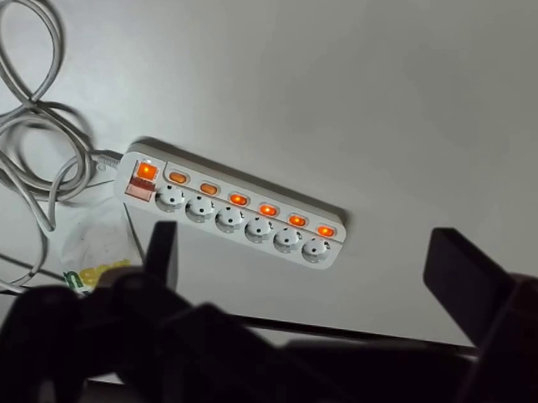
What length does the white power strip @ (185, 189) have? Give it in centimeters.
31.4
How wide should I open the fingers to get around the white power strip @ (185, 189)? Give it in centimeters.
8.8
